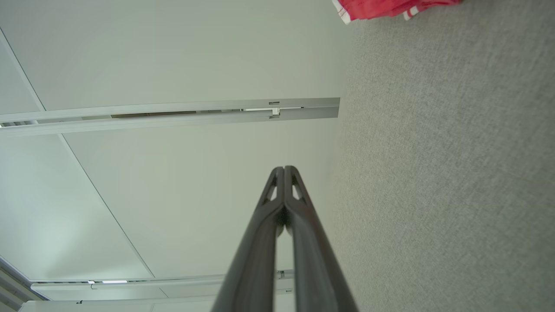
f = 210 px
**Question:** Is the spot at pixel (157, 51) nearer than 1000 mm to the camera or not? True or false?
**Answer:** True.

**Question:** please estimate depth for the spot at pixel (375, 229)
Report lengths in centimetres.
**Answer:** It's about 26.4 cm away.

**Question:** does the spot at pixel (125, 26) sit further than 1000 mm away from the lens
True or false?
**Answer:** False.

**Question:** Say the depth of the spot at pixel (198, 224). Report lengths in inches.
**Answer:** 39.2 in.

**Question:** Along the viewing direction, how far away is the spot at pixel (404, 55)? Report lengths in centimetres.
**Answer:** I'd estimate 19.6 cm.

